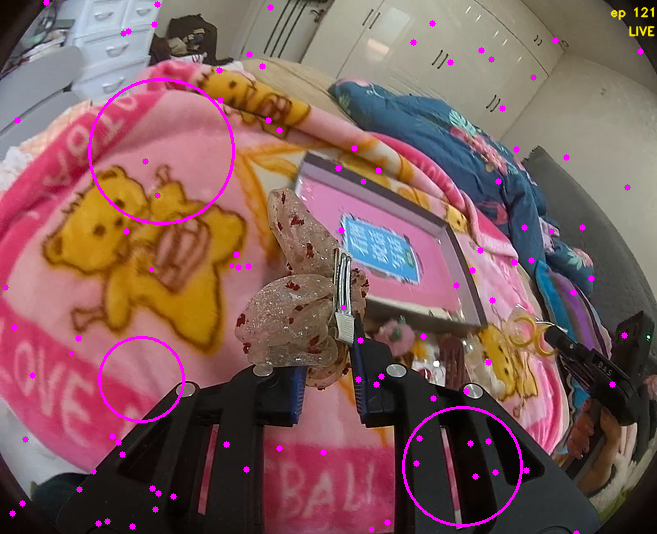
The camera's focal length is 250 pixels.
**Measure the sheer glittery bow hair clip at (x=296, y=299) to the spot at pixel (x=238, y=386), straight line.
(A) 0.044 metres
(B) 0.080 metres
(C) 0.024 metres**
(A) 0.044 metres

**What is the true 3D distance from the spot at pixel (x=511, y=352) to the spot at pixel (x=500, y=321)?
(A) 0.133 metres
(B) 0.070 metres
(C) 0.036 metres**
(B) 0.070 metres

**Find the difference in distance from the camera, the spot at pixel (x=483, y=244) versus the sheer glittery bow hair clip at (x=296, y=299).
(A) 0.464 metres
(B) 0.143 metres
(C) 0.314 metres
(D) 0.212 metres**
(A) 0.464 metres

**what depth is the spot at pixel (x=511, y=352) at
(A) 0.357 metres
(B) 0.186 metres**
(A) 0.357 metres

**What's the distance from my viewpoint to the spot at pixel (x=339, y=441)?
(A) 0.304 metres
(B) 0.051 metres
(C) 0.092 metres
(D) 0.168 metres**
(D) 0.168 metres

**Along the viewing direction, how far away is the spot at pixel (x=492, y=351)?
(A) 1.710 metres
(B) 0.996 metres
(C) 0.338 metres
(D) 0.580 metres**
(C) 0.338 metres

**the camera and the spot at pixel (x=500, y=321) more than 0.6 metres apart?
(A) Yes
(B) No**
(B) No

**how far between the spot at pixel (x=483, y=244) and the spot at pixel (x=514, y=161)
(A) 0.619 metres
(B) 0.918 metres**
(B) 0.918 metres

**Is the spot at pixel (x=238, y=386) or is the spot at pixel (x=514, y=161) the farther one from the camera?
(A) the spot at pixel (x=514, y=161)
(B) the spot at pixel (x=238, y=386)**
(A) the spot at pixel (x=514, y=161)

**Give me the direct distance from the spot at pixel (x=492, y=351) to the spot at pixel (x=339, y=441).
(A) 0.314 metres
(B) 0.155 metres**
(A) 0.314 metres

